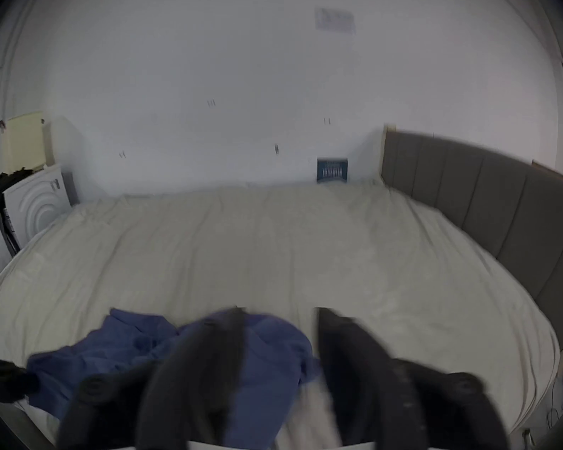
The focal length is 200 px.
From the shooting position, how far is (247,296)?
1.196 feet

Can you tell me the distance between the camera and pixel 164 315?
1.031 feet

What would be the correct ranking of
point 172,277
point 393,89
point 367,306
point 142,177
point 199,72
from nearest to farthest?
1. point 367,306
2. point 172,277
3. point 199,72
4. point 393,89
5. point 142,177

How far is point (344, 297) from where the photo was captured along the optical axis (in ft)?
1.153

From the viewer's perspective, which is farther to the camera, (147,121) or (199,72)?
(147,121)

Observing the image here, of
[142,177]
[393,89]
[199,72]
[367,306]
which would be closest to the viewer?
[367,306]

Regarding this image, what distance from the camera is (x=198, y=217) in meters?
0.681

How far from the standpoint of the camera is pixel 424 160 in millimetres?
623

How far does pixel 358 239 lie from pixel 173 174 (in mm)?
1061

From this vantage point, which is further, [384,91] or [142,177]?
[142,177]

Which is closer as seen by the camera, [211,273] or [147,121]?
[211,273]

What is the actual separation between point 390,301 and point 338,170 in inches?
35.79

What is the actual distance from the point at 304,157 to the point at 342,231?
2.119 ft

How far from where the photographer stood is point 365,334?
0.076 m

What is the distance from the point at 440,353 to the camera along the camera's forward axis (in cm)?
21.4

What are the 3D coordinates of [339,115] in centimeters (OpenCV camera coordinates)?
(31.4, -59.5, 96.3)

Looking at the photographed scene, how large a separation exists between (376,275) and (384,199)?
0.464 m

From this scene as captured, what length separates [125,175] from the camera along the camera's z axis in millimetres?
1034

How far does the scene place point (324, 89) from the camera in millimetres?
896

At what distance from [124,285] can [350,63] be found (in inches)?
52.71

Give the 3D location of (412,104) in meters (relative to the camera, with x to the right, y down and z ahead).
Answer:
(0.797, -0.736, 0.911)

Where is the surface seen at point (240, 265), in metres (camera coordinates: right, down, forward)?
(-0.093, 0.092, 0.445)

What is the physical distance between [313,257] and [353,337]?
0.393m
